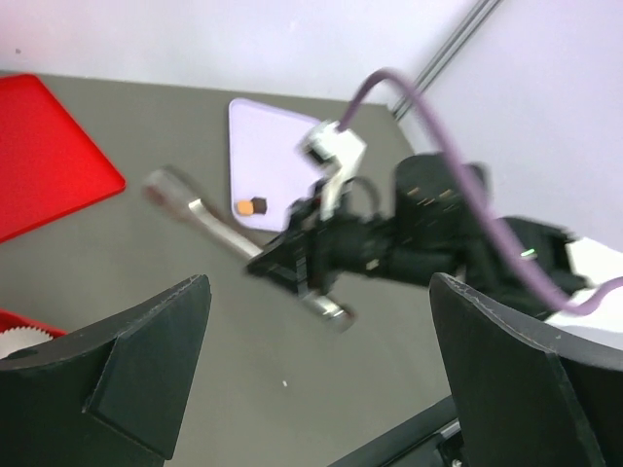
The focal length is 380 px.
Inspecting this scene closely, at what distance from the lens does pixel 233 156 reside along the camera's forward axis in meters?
0.701

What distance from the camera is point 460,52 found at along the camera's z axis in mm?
912

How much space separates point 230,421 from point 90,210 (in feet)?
1.146

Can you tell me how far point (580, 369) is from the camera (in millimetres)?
62

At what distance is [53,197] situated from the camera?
52.0cm

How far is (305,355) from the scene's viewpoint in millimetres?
573

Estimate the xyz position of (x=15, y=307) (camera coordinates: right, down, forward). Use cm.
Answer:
(-35.2, 8.6, 43.9)

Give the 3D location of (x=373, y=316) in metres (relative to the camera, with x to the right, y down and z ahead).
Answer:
(0.100, 0.145, 0.666)

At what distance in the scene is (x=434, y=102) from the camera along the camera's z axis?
0.993 m

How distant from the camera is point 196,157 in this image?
668 mm

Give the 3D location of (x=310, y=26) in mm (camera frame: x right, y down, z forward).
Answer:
(-13, -404, 735)

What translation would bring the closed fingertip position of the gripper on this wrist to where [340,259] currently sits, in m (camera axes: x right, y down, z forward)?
(0.021, 0.004, 0.196)

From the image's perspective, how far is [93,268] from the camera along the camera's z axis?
0.500m

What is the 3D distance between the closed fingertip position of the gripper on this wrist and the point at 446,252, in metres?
0.189

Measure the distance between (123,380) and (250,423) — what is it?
1.509ft

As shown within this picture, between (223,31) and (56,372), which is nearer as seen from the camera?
(56,372)

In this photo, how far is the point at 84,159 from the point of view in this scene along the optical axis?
0.569 metres

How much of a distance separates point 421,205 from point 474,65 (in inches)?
30.88

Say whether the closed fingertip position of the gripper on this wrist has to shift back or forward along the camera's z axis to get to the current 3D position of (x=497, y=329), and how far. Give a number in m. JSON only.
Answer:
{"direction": "back", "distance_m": 0.057}

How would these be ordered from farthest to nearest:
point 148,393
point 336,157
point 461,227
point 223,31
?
point 223,31
point 336,157
point 461,227
point 148,393

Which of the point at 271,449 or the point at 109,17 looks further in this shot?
the point at 109,17

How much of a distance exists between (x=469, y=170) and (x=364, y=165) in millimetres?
613

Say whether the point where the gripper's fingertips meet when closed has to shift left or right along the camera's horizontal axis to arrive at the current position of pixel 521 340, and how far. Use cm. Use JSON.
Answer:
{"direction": "right", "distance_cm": 4.4}

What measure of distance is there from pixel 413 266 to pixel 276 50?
60.8 cm

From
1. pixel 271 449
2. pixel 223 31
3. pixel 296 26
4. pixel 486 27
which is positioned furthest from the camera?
pixel 486 27

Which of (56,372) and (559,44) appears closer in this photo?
(56,372)

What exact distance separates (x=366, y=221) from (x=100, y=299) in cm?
36.4
